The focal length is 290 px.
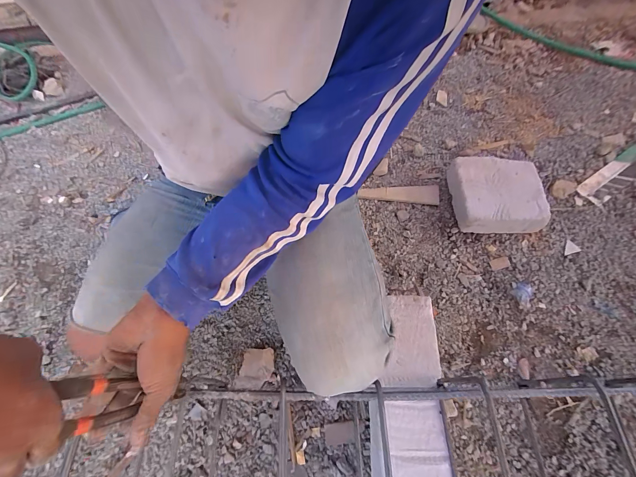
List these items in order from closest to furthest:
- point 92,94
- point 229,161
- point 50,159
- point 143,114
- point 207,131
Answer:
point 143,114 < point 207,131 < point 229,161 < point 50,159 < point 92,94

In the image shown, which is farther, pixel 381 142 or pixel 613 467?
pixel 613 467

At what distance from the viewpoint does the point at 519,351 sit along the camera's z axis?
643 mm

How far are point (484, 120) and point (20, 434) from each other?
1093 mm

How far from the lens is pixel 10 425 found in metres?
0.183

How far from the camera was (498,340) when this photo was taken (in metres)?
0.658

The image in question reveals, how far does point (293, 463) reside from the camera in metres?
0.578

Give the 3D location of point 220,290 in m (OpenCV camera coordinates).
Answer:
(-0.101, 0.054, 0.302)

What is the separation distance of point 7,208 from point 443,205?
1356mm

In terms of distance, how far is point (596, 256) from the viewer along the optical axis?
698mm

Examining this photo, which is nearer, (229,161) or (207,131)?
(207,131)

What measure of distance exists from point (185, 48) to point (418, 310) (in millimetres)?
464

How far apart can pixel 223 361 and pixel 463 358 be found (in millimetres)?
536

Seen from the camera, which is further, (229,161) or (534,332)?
(534,332)

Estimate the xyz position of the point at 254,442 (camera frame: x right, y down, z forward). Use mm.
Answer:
(-130, 417, 597)

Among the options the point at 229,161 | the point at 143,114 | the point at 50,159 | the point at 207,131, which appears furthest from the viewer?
the point at 50,159

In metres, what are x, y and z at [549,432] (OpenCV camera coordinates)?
(0.460, 0.384, 0.579)

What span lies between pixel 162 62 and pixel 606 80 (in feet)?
4.043

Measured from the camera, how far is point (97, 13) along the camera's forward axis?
0.179m

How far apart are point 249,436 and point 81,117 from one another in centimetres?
126.4

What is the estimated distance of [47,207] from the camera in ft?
3.036

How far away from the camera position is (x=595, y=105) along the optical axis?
84.0 cm

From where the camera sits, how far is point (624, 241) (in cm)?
70.3
